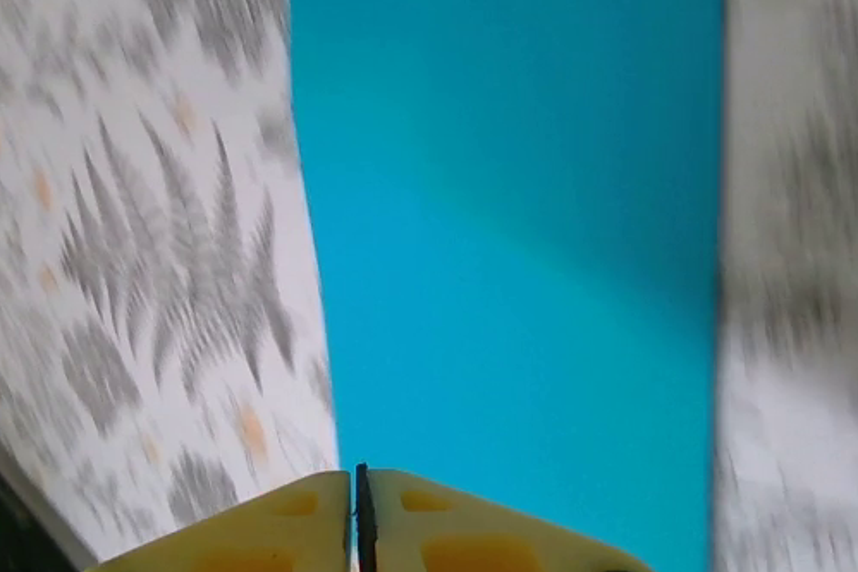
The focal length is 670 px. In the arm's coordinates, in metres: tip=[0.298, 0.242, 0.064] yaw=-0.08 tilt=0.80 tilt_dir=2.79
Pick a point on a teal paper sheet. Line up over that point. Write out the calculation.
Teal paper sheet: at (508, 33)
Going straight down, the gripper lands at: (555, 372)
Offset right in the picture ≈ -0.013 m
Offset up in the picture ≈ 0.064 m
Picture right, in the arm's axes = (cos(yaw), sin(yaw)) = (cos(-0.08), sin(-0.08)) = (0.997, -0.080)
Picture up, in the arm's axes = (-sin(yaw), cos(yaw)) = (0.080, 0.997)
Move = offset right · picture right + offset up · picture up = -0.013 · (0.997, -0.080) + 0.064 · (0.080, 0.997) = (-0.008, 0.065) m
Target = tip + move = (0.298, 0.242) + (-0.008, 0.065) = (0.290, 0.307) m
Distance to move = √((-0.008)² + 0.065²) = 0.065 m
Lined up to begin with (within 0.02 m)? 0.065 ≥ 0.02, so no
